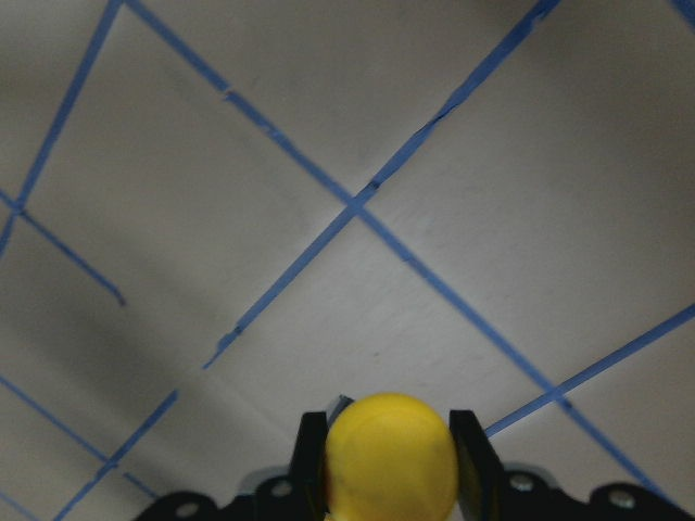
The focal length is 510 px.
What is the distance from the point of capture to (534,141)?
1.163ft

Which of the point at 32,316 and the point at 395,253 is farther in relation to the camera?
the point at 32,316

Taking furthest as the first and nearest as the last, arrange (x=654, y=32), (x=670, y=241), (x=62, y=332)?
(x=62, y=332) → (x=670, y=241) → (x=654, y=32)

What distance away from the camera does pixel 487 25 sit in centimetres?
32.9

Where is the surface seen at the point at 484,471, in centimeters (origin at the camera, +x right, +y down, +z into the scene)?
(3.2, 5.1, 12.1)

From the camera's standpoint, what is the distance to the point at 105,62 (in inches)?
15.90

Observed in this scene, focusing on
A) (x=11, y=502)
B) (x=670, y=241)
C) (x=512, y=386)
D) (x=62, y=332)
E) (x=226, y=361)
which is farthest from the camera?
(x=11, y=502)

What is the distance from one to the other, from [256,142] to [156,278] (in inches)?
7.14

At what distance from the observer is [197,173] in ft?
1.406

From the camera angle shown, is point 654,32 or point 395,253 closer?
point 654,32

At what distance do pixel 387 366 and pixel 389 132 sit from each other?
0.713 ft

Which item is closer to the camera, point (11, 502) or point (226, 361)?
point (226, 361)

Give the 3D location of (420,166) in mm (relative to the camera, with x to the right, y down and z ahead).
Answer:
(54, -71, 381)

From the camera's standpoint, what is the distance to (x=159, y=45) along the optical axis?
1.269 feet

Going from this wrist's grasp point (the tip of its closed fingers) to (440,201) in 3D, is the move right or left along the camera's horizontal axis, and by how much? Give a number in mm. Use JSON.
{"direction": "right", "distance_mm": 58}

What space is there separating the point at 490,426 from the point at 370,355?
13.1 cm

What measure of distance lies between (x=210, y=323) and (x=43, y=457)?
384mm

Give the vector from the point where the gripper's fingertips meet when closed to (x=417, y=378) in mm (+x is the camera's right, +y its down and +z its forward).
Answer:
(51, 52, 310)

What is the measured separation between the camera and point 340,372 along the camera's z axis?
0.489m

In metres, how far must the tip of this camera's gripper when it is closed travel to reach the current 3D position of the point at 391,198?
0.262

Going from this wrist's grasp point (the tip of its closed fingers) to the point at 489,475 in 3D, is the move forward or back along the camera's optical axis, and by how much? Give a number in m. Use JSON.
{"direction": "back", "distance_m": 0.042}

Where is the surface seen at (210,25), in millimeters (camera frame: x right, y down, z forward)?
(-103, -173, 371)

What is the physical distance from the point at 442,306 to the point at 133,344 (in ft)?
1.092

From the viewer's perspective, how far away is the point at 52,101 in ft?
1.414

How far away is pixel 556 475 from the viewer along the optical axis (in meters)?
0.484

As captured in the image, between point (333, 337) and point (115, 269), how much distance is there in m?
0.226

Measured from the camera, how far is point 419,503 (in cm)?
13.4
